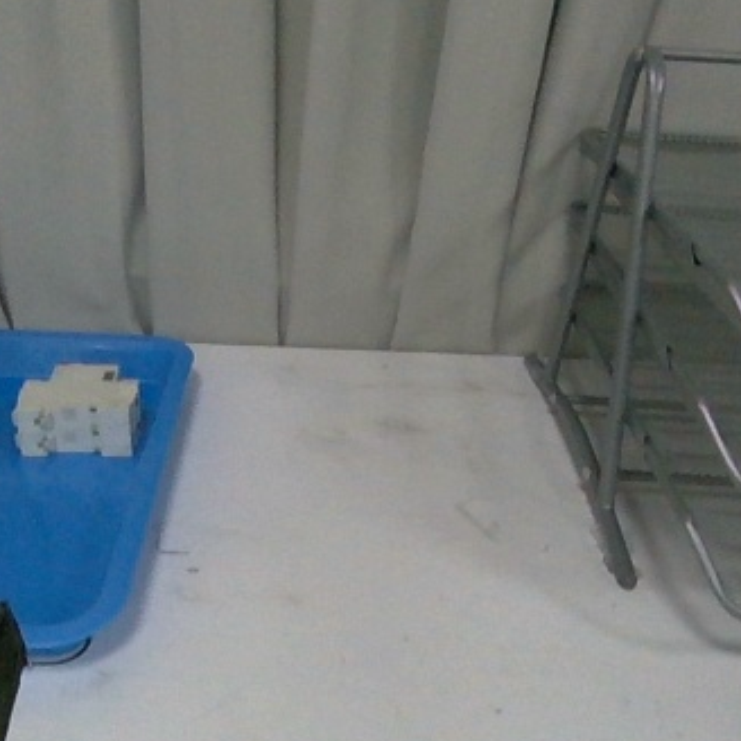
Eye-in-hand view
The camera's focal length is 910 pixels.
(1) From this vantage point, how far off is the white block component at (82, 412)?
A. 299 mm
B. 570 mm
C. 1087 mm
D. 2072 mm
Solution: B
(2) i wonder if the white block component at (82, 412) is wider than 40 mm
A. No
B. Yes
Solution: B
